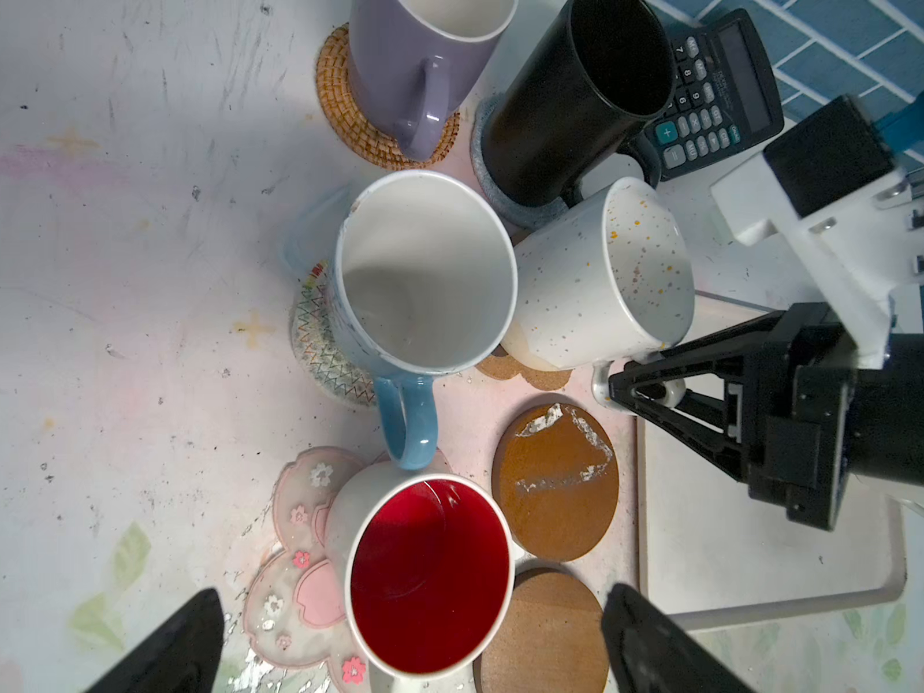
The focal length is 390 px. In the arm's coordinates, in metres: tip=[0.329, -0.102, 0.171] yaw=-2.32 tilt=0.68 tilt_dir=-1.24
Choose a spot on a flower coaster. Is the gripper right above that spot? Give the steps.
Flower coaster: at (292, 605)
Spot straight below the gripper: (318, 495)
Gap right in the picture ≈ -0.013 m
Gap up in the picture ≈ -0.059 m
Picture right, in the arm's axes = (cos(yaw), sin(yaw)) = (cos(-2.32), sin(-2.32)) = (-0.681, -0.732)
Picture up, in the arm's axes = (-sin(yaw), cos(yaw)) = (0.732, -0.681)
Move = gap right · picture right + gap up · picture up = -0.013 · (-0.681, -0.732) + (-0.059) · (0.732, -0.681) = (-0.034, 0.050) m
Target = tip + move = (0.329, -0.102) + (-0.034, 0.050) = (0.295, -0.052) m
Distance to move = √((-0.034)² + 0.050²) = 0.060 m
Lined up (within 0.02 m)? 0.060 ≥ 0.02, so no
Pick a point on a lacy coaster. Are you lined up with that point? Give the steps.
Lacy coaster: at (321, 348)
Spot straight below the gripper: (318, 495)
Gap right in the picture ≈ 0.000 m
Gap up in the picture ≈ 0.086 m
Picture right, in the arm's axes = (cos(yaw), sin(yaw)) = (cos(-2.32), sin(-2.32)) = (-0.681, -0.732)
Picture up, in the arm's axes = (-sin(yaw), cos(yaw)) = (0.732, -0.681)
Move = gap right · picture right + gap up · picture up = 0.000 · (-0.681, -0.732) + 0.086 · (0.732, -0.681) = (0.063, -0.059) m
Target = tip + move = (0.329, -0.102) + (0.063, -0.059) = (0.392, -0.161) m
Distance to move = √(0.063² + (-0.059)²) = 0.086 m
Lined up (within 0.02 m)? 0.086 ≥ 0.02, so no
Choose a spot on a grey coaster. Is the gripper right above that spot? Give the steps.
Grey coaster: at (531, 216)
Spot straight below the gripper: (318, 495)
Gap right in the picture ≈ 0.164 m
Gap up in the picture ≈ 0.196 m
Picture right, in the arm's axes = (cos(yaw), sin(yaw)) = (cos(-2.32), sin(-2.32)) = (-0.681, -0.732)
Picture up, in the arm's axes = (-sin(yaw), cos(yaw)) = (0.732, -0.681)
Move = gap right · picture right + gap up · picture up = 0.164 · (-0.681, -0.732) + 0.196 · (0.732, -0.681) = (0.032, -0.254) m
Target = tip + move = (0.329, -0.102) + (0.032, -0.254) = (0.361, -0.356) m
Distance to move = √(0.032² + (-0.254)²) = 0.256 m
Lined up (within 0.02 m)? 0.256 ≥ 0.02, so no
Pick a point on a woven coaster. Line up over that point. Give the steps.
Woven coaster: at (351, 120)
Spot straight below the gripper: (318, 495)
Gap right in the picture ≈ 0.016 m
Gap up in the picture ≈ 0.236 m
Picture right, in the arm's axes = (cos(yaw), sin(yaw)) = (cos(-2.32), sin(-2.32)) = (-0.681, -0.732)
Picture up, in the arm's axes = (-sin(yaw), cos(yaw)) = (0.732, -0.681)
Move = gap right · picture right + gap up · picture up = 0.016 · (-0.681, -0.732) + 0.236 · (0.732, -0.681) = (0.162, -0.172) m
Target = tip + move = (0.329, -0.102) + (0.162, -0.172) = (0.491, -0.274) m
Distance to move = √(0.162² + (-0.172)²) = 0.236 m
Lined up before moving (within 0.02 m)? 0.236 ≥ 0.02, so no
